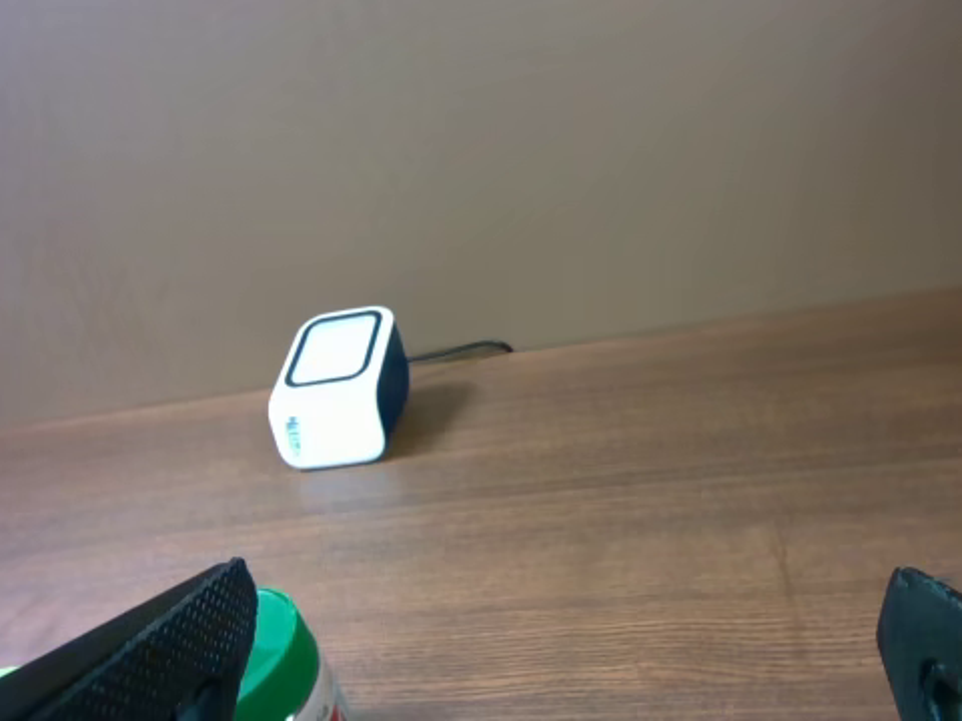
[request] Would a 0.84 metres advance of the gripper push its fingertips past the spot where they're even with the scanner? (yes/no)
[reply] Yes.
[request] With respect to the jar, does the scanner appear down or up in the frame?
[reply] Up.
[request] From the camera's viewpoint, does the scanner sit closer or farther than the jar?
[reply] Farther.
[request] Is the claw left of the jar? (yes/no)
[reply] No.
